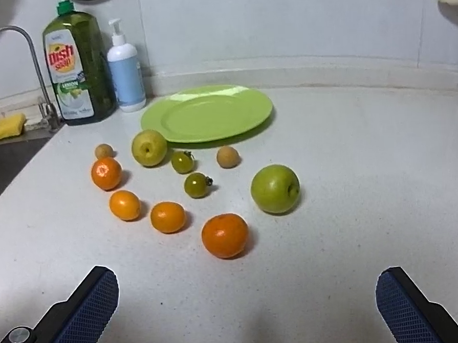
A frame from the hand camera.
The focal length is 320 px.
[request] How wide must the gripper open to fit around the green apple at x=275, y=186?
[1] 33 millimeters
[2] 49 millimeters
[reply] 2
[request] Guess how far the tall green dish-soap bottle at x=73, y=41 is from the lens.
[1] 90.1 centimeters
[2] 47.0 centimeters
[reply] 2
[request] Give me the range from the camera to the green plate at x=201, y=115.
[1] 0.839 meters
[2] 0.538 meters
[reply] 2
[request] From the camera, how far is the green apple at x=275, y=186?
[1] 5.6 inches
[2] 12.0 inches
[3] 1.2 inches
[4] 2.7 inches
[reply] 2
